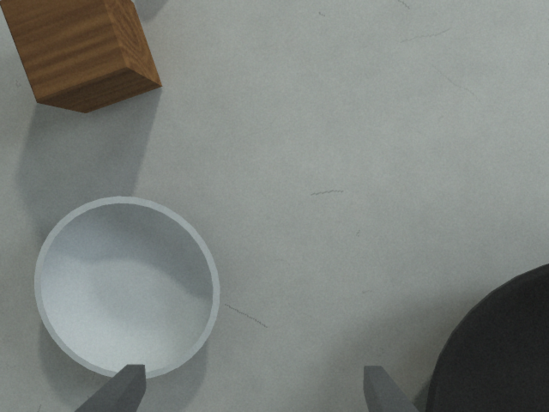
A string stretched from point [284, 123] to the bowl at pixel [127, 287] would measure 107 mm.
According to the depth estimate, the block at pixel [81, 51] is 150 mm from the camera.
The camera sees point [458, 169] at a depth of 186 mm.
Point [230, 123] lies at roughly 188 mm from the camera.
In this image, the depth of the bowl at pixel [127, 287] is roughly 195 mm.
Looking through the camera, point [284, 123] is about 187 mm away.
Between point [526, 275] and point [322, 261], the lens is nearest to point [526, 275].
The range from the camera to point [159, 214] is 180 mm.
